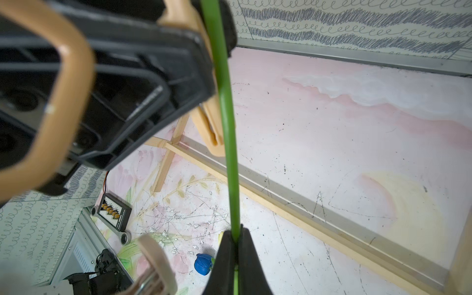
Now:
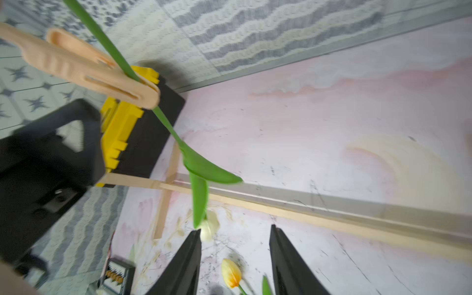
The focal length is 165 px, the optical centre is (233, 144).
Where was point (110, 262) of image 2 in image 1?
[106, 198]
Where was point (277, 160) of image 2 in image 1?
[292, 161]
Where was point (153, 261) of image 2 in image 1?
[150, 209]
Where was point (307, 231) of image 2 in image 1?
[301, 232]
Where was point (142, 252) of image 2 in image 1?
[139, 198]
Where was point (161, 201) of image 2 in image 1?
[165, 160]
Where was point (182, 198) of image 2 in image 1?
[186, 162]
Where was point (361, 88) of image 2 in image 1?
[401, 121]
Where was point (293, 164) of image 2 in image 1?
[306, 171]
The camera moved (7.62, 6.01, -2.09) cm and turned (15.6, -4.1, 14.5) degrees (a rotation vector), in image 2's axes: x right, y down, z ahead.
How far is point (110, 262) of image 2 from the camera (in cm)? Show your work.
In image 1: (106, 198)
Lens distortion: small, but non-square pixels can throw off triangulation
Depth: about 53.6 cm
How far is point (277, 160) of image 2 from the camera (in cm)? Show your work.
In image 1: (292, 161)
Lens distortion: small
Corrected for the turn = (292, 161) rotated by (-15.6, 4.1, -14.5) degrees = (318, 191)
Parallax in x = 318 - 277 = 41 px
Pixels from centre = 318 - 233 = 85 px
Depth = (focal length * move right - pixels from centre * move ahead) / parallax = (165 * 7.62 - 85 * (-2.09)) / 41 = (1257.3 - (-177.65)) / 41 = 1434.95 / 41 = 35.0 cm
